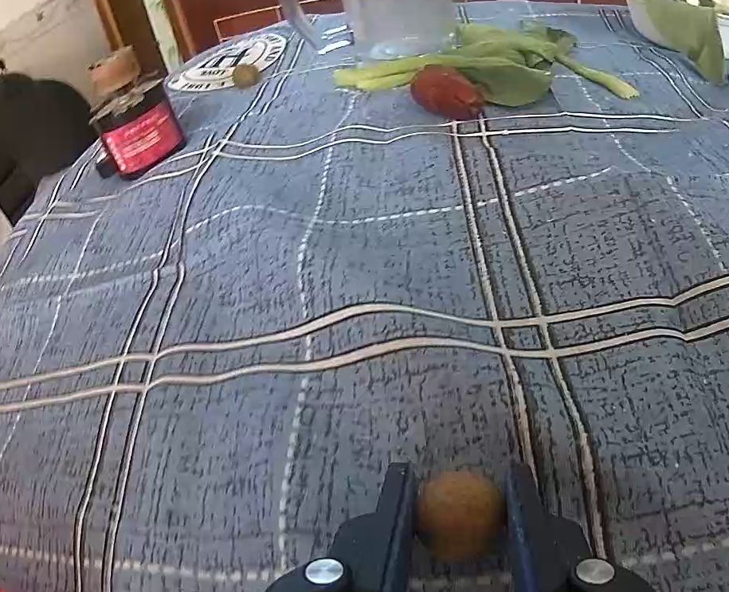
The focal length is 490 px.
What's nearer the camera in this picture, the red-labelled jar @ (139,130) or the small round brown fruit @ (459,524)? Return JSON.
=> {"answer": "small round brown fruit"}
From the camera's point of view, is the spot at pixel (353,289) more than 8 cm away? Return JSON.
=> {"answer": true}
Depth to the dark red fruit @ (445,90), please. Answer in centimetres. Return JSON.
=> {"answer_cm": 26.3}
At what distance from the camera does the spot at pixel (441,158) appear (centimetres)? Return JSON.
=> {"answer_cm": 23.8}
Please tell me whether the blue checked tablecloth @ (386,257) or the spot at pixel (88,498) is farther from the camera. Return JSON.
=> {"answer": "blue checked tablecloth @ (386,257)"}
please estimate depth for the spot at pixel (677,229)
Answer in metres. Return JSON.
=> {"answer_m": 0.162}
